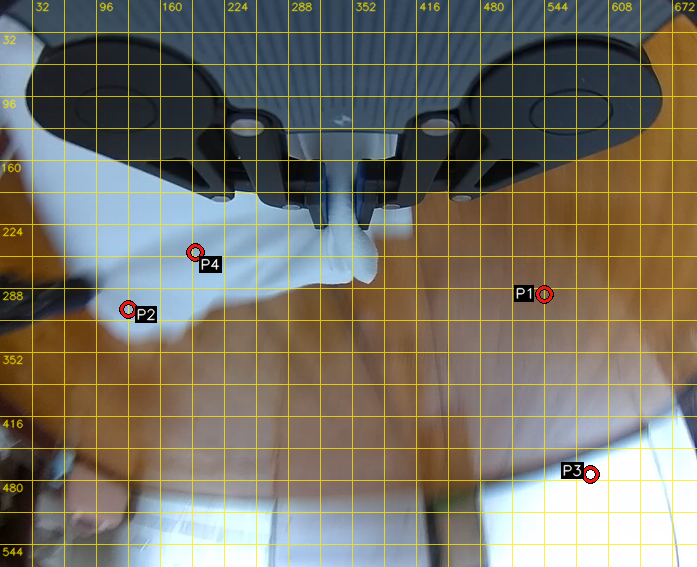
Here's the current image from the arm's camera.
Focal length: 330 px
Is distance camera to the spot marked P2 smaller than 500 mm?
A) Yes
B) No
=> A
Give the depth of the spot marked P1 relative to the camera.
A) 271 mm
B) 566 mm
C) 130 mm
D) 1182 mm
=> A
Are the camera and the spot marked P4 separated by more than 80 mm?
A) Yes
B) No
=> A
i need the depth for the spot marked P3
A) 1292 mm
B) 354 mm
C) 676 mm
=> C
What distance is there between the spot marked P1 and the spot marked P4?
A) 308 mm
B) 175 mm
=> A
